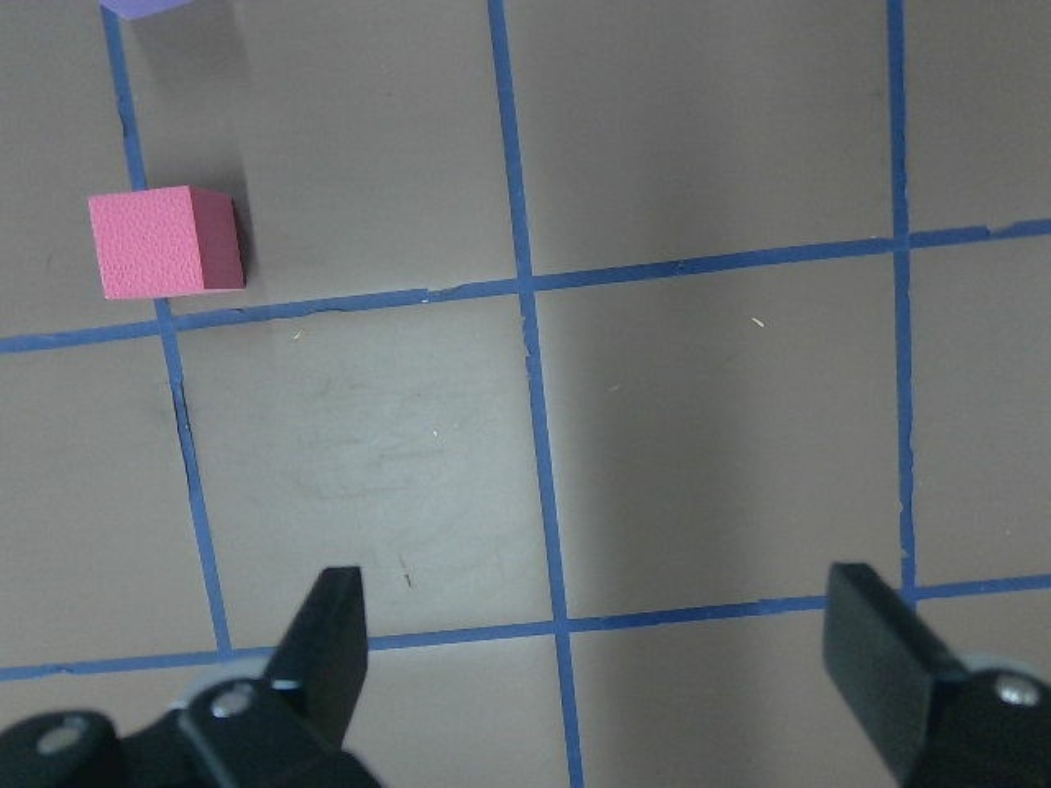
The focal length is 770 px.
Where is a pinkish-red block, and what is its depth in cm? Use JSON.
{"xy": [166, 242], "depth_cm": 44.3}
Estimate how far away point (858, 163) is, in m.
0.481
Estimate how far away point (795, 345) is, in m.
0.502
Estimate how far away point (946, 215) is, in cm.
48.5
